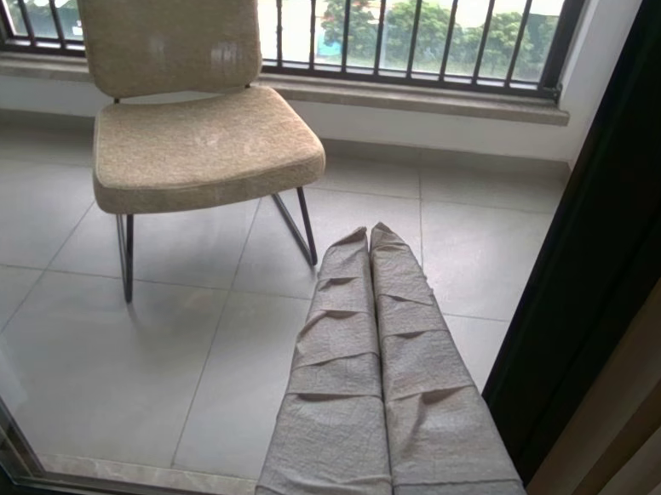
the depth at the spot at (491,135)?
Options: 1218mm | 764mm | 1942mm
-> 1942mm
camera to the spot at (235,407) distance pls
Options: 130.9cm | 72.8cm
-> 130.9cm
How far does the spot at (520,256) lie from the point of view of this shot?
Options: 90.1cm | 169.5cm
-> 169.5cm
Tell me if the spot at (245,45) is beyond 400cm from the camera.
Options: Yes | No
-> No
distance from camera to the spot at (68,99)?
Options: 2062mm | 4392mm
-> 2062mm
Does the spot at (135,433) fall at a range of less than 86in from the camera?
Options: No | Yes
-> Yes
